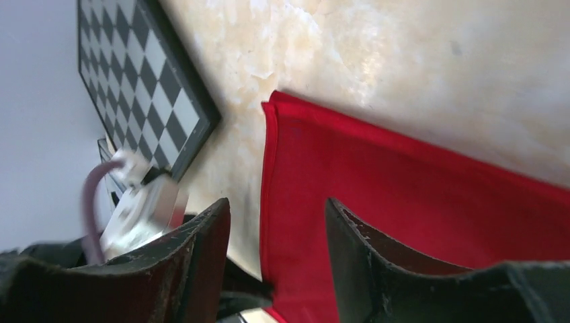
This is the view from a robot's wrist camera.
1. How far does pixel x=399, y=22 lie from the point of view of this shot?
14.1 centimetres
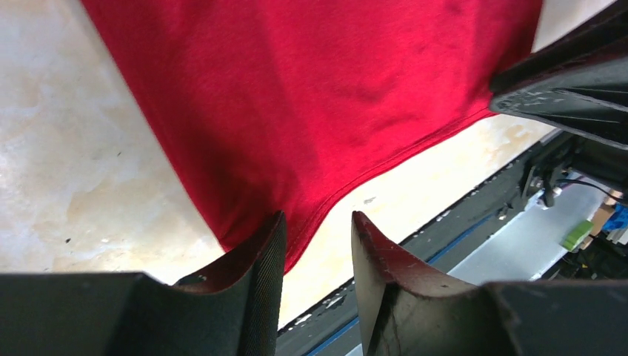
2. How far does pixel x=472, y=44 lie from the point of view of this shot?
18.8 centimetres
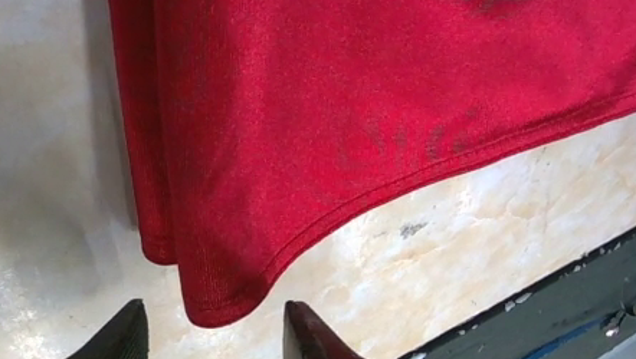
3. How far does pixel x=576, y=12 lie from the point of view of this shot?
20.2 centimetres
